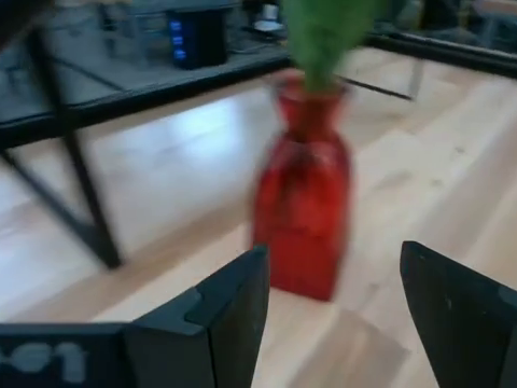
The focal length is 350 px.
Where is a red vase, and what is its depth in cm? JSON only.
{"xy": [301, 215], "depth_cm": 16.9}
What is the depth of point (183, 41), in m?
3.02
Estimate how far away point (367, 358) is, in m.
0.18
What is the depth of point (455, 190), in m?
0.32
